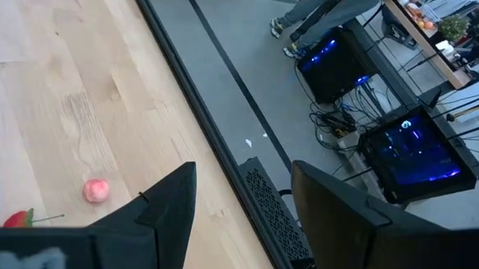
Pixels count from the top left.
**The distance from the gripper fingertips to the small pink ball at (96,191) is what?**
26.8 centimetres

